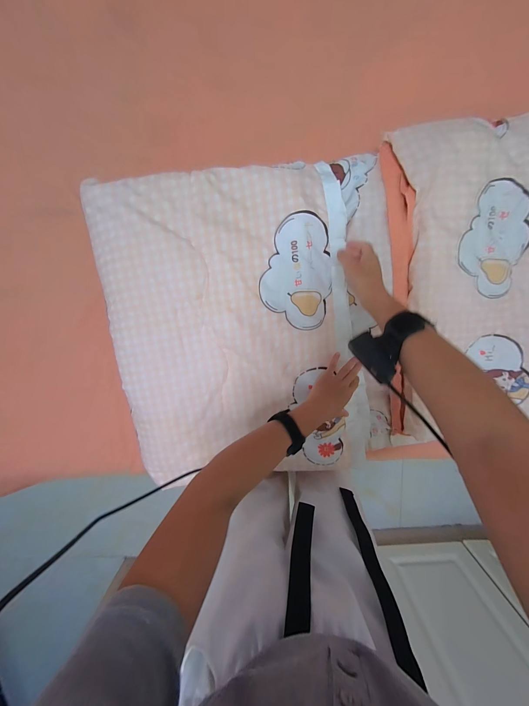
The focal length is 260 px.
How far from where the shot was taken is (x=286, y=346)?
522mm

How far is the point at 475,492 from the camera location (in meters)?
0.215

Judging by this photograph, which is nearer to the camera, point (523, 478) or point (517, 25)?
point (523, 478)

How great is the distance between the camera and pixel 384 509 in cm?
126.7

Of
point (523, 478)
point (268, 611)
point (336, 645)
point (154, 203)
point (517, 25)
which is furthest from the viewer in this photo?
point (517, 25)

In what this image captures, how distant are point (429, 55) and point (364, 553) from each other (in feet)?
3.448

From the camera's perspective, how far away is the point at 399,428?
23.29 inches

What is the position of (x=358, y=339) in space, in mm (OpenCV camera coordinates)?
(131, -19, 356)

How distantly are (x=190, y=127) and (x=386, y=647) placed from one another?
91.1cm

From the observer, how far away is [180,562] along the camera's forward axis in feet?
0.734

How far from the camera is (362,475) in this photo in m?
1.310

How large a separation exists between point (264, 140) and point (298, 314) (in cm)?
37.7

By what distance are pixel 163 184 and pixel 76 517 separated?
1962 mm

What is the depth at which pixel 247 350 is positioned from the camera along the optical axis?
0.512 metres

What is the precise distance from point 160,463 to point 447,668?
3.519ft

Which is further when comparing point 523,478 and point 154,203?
point 154,203

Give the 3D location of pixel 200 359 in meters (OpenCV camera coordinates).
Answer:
(-0.133, 0.014, 0.534)

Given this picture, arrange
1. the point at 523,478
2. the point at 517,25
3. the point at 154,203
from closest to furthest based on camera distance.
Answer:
the point at 523,478 → the point at 154,203 → the point at 517,25

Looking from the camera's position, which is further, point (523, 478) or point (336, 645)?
point (336, 645)

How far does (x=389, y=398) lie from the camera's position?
1.945 feet

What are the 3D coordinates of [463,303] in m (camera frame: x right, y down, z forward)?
(0.409, -0.102, 0.523)

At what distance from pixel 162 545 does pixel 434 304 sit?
59.1cm

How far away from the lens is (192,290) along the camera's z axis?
19.52 inches
